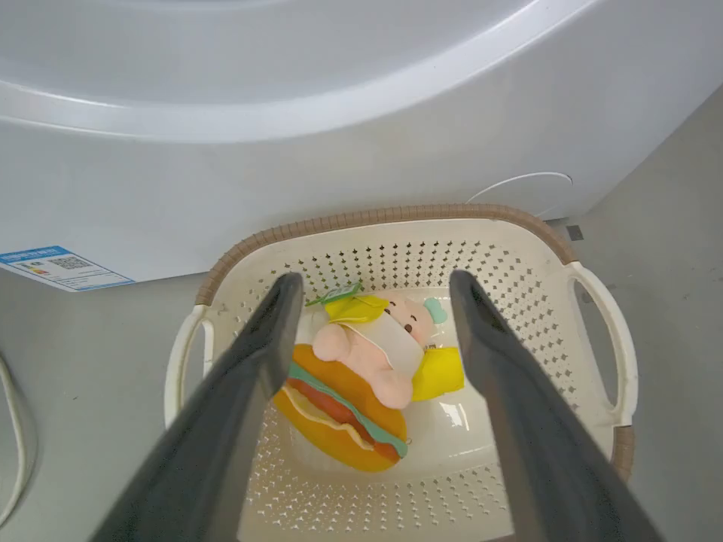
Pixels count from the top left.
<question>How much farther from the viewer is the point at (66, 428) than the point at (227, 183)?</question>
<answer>Approximately 144 mm.</answer>
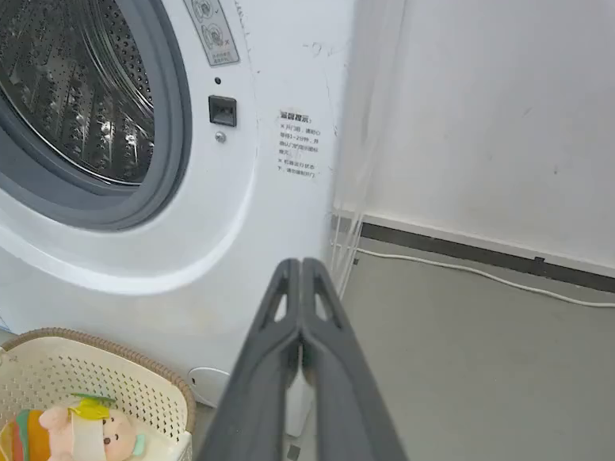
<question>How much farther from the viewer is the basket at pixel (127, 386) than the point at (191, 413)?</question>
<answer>Approximately 90 mm.</answer>
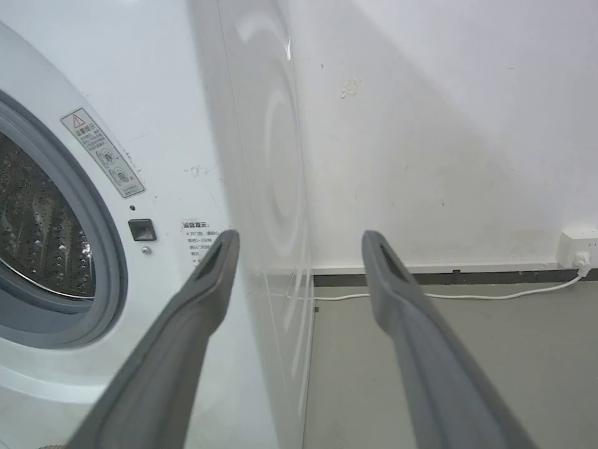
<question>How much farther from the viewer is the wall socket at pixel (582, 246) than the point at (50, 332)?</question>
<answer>Approximately 388 mm.</answer>
